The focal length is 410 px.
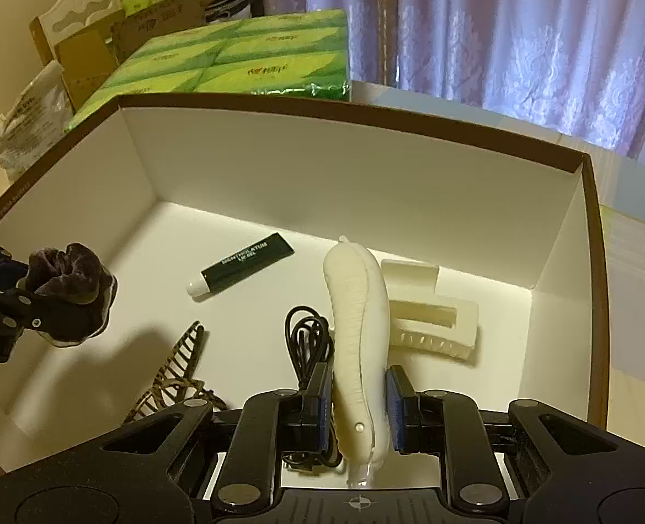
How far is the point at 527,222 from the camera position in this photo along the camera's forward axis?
222 millimetres

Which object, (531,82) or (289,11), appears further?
(289,11)

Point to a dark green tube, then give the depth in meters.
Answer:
(244,261), 0.295 meters

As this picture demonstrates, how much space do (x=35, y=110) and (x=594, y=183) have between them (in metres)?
1.142

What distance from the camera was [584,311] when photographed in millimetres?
140

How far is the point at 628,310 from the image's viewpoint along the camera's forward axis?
0.790 ft

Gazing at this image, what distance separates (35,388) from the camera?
24.7 centimetres

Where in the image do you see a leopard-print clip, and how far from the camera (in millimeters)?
(172, 380), 221 millimeters

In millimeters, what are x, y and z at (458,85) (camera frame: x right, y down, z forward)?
(442, -596, 1241)

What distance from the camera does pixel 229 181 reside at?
0.308 m

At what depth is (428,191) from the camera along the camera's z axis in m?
0.240

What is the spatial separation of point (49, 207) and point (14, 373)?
127 mm

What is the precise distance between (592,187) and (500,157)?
0.054 meters

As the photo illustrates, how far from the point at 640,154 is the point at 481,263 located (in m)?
1.143

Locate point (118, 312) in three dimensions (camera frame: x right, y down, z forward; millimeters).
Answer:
(-157, 37, 288)

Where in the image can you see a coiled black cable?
(308, 336)

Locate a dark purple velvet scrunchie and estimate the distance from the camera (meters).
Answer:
[70,269], 0.193 meters

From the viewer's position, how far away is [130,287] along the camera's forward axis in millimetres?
303

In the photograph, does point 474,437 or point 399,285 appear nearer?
point 474,437

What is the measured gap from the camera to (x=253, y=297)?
28.5cm

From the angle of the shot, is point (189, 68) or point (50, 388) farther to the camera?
point (189, 68)
